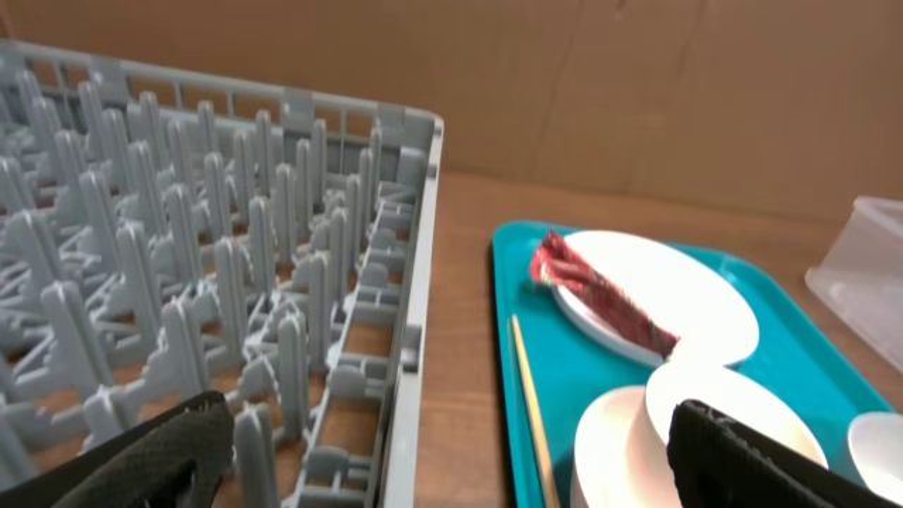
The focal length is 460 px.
Operator: Does the TCP fall short of the tray at (797, 366) after 19 cm along its heading?
A) Yes
B) No
Robot: A) Yes
Operator: Check: the tray at (797, 366) lies to the left of the end effector?
A) No
B) Yes
Robot: A) No
